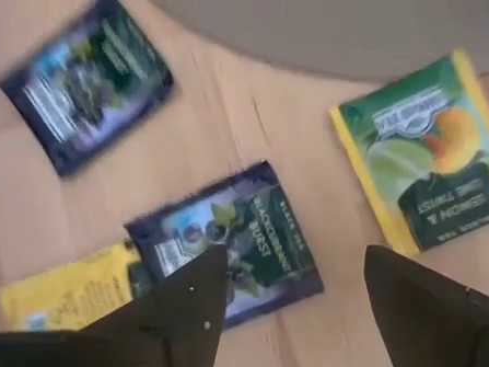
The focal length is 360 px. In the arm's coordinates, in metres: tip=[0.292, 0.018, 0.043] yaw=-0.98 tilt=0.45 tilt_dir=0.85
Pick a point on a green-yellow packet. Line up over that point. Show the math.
Green-yellow packet: pixel (434, 148)
Spot straight below the gripper: (305, 249)
Gap right in the picture ~ 0.058 m
Gap up in the picture ~ 0.045 m
Picture right, in the arm's axes = (cos(yaw), sin(yaw)) = (cos(-0.98), sin(-0.98)) = (0.557, -0.830)
Picture up, in the arm's axes = (-sin(yaw), cos(yaw)) = (0.830, 0.557)
Move = gap right * picture right + gap up * picture up = 0.058 * (0.557, -0.830) + 0.045 * (0.830, 0.557) = (0.070, -0.023) m
Goal = tip + move = (0.292, 0.018) + (0.070, -0.023) = (0.362, -0.005) m
Distance to move = sqrt(0.070**2 + (-0.023)**2) = 0.074 m
Lined up before the move (within 0.02 m)? 0.074 >= 0.02, so no
